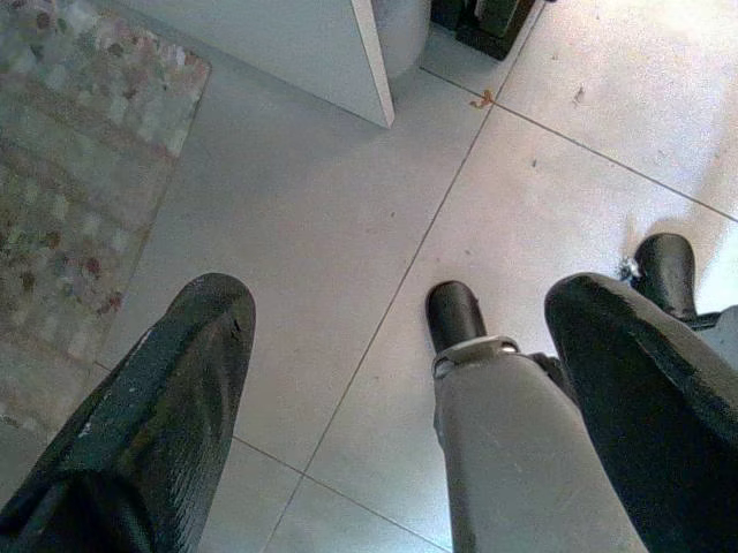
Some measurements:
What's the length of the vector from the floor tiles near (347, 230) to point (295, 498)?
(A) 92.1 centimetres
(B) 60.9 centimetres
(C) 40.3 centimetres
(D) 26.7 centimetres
C
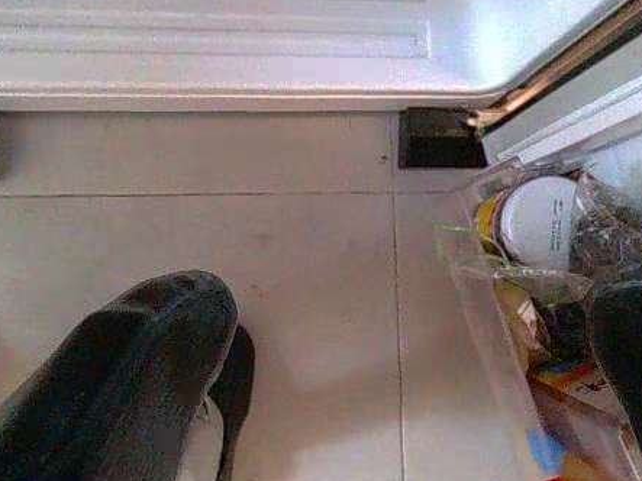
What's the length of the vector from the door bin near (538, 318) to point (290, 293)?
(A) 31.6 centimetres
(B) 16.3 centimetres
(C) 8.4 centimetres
A
